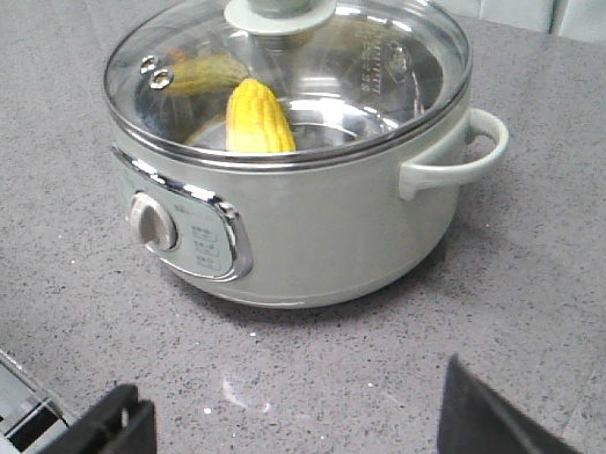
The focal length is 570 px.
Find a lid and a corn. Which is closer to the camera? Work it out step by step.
Lid: pixel (218, 81), depth ≈ 46.3 cm
Corn: pixel (256, 121), depth ≈ 41.2 cm
Depths: 41.2 < 46.3
Answer: corn
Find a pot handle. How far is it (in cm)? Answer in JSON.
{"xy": [418, 176], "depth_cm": 31.3}
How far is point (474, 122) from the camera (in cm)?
34.6
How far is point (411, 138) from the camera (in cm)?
31.0
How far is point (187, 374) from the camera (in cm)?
37.6
